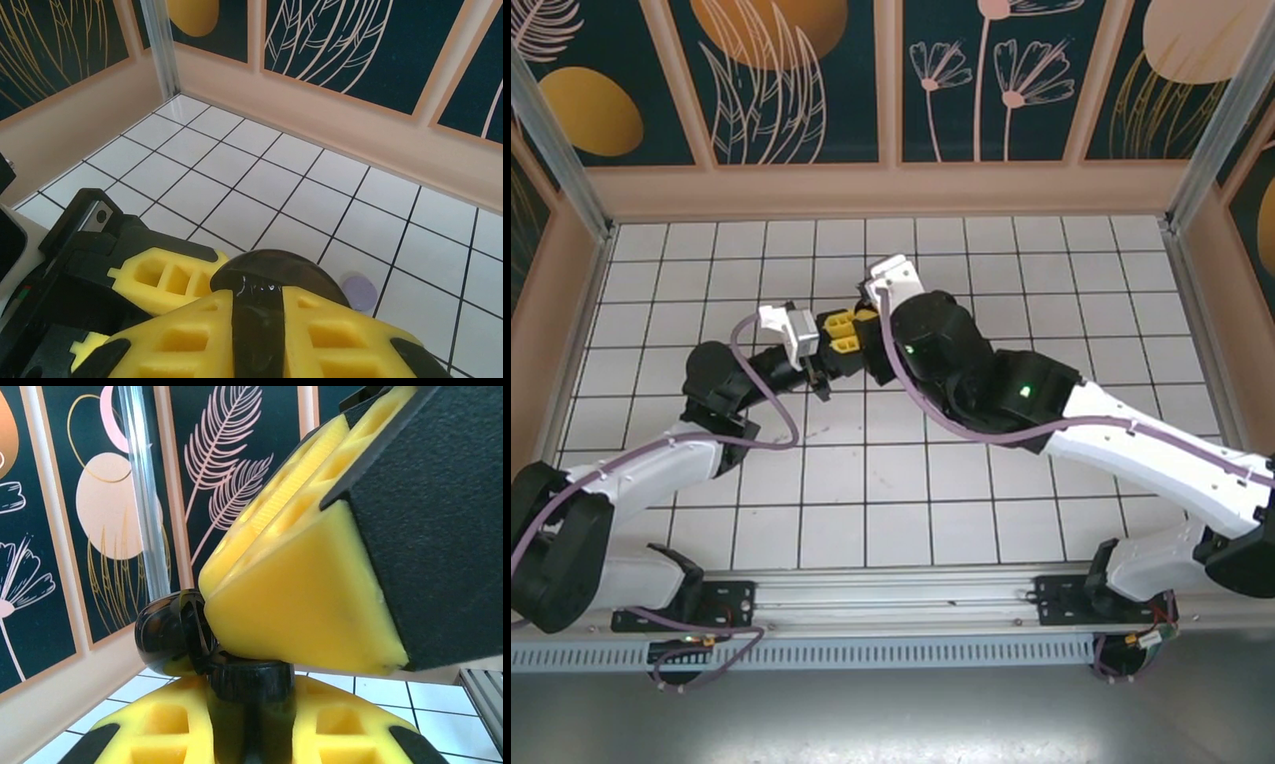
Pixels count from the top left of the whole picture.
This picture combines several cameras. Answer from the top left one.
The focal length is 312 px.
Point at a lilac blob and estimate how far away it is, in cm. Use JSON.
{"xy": [361, 292], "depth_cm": 44.0}
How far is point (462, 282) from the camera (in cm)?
45.9
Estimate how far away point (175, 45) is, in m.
0.757
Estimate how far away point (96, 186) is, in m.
0.587
